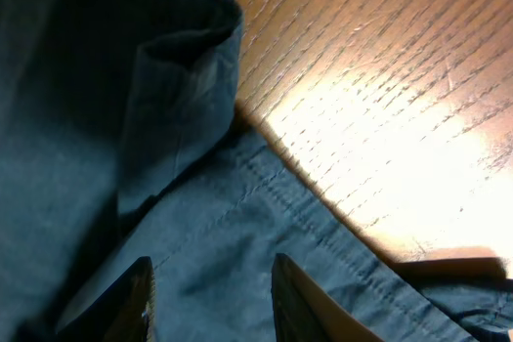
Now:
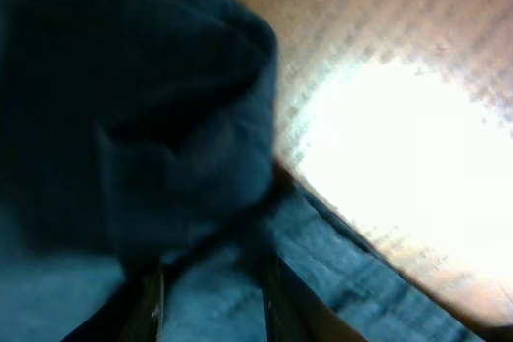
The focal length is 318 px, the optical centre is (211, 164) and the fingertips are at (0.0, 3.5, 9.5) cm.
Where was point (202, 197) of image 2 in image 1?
[193, 119]
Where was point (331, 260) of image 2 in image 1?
[280, 190]
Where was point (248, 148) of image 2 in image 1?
[221, 89]
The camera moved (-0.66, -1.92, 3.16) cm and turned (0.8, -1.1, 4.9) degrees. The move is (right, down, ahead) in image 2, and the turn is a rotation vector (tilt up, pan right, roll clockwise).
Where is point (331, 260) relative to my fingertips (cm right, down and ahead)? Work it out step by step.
In image 1: (280, 190)
Lens distortion: small
With the camera's turn undone = (280, 190) rotated by (-0.8, 1.1, -4.9) degrees = (289, 188)
Disparity in y = 188 - 260 = -72 px
Pixels from centre = 188 - 164 = 24 px
Depth = (focal length · move down - pixels from centre · move ahead) / disparity = (318 · (-1.92) - 24 · 3.16) / (-72) = (-610.56 - 75.84) / (-72) = -686.4 / (-72) = 9.5 cm
Right of the camera = (x - centre x) · depth / focal length = (331 - 211) · 9.5 / 318 = 3.6 cm
Down from the camera = (y - centre y) · depth / focal length = (260 - 164) · 9.5 / 318 = 2.9 cm
From the fingertips = (right, down, depth) - fingertips = (3.6, 2.9, 9.5) - (0.0, 3.5, 9.5) = (3.6, -0.6, 0.0) cm
Would closing now pinch that exact spot? maybe
